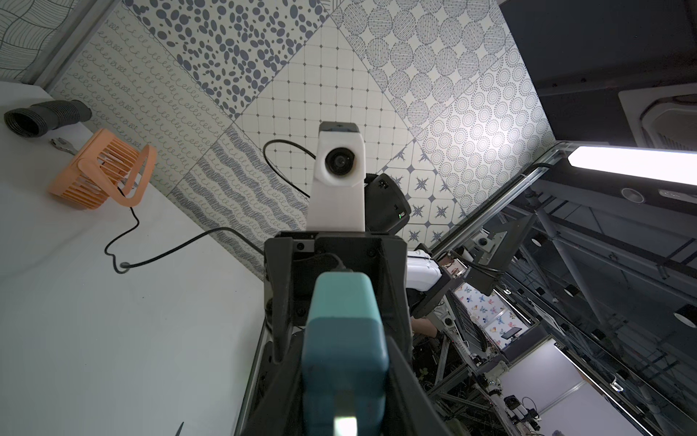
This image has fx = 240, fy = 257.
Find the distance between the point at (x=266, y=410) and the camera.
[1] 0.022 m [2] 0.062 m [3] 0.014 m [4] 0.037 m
[2] 0.062 m
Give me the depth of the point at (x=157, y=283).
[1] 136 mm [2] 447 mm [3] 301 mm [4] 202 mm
[2] 447 mm
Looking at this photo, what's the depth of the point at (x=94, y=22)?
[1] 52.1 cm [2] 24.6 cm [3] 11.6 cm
[1] 52.1 cm
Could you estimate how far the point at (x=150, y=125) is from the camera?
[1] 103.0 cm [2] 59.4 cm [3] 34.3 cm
[2] 59.4 cm
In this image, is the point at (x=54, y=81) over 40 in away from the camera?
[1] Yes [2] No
[2] No
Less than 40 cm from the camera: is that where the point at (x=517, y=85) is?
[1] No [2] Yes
[1] No
